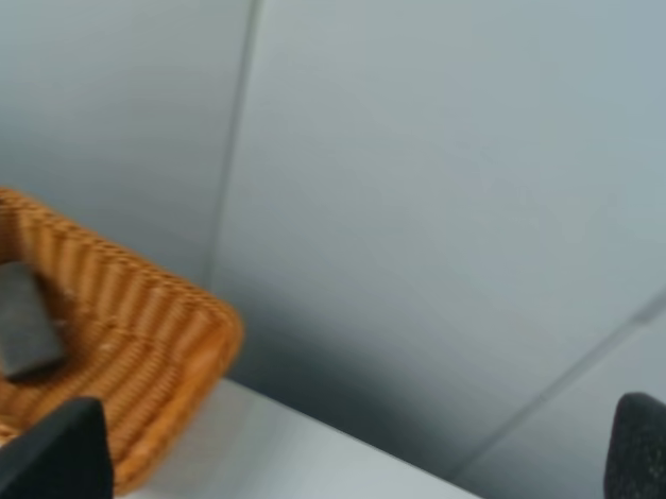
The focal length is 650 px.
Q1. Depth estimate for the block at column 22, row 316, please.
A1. About 24.0 inches.

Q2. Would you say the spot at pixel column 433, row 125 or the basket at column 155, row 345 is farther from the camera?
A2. The basket at column 155, row 345.

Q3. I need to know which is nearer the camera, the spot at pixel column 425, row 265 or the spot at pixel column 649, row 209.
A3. The spot at pixel column 649, row 209.

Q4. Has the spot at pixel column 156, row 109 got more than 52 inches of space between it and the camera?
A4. No.

